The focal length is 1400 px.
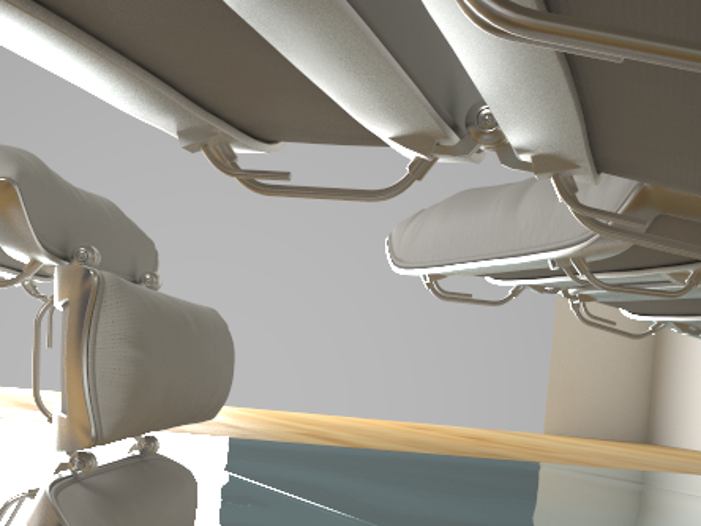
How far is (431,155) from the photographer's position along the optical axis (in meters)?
0.61

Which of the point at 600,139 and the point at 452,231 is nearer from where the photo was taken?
the point at 600,139

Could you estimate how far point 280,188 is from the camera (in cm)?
66

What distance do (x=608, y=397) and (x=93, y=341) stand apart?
7201 millimetres

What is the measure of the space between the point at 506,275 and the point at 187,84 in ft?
2.84

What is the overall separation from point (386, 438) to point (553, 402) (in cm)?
261

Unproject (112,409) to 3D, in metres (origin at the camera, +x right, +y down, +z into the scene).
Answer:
(-0.16, 0.10, 0.93)

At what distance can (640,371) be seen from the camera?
8.01 metres

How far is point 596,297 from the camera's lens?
141 centimetres

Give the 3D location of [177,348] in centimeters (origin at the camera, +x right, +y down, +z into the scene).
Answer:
(-13, 6, 103)

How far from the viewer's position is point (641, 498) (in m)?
3.54

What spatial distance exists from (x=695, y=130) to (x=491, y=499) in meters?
2.60

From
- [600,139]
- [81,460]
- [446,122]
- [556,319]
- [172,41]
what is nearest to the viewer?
[172,41]

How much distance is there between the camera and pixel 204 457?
133 inches

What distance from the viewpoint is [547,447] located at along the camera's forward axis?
600 centimetres

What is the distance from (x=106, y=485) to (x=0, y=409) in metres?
3.60

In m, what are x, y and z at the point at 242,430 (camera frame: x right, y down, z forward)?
(-0.38, 0.58, 4.85)

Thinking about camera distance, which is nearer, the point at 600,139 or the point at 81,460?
the point at 600,139

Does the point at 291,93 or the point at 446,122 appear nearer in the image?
the point at 291,93

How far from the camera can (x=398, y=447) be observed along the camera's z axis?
4.76 meters

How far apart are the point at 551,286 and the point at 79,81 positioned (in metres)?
0.91

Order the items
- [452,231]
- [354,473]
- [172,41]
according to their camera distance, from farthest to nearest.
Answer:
1. [354,473]
2. [452,231]
3. [172,41]

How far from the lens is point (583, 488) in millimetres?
3664
